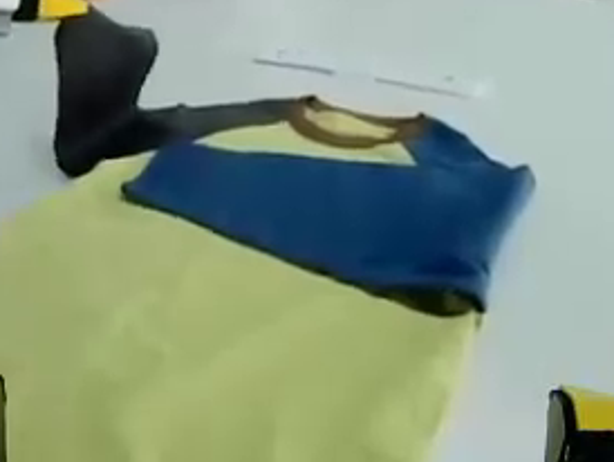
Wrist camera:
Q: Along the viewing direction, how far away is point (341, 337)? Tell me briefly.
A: Point (341, 337) sits about 24.8 cm away.
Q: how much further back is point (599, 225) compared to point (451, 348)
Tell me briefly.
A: It's 5.3 cm deeper.
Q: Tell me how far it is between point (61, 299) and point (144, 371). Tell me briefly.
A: 9.1 cm or so.
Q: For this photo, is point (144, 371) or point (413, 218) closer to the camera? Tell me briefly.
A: That's point (144, 371).
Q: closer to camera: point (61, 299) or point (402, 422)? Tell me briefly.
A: Point (402, 422) is closer.
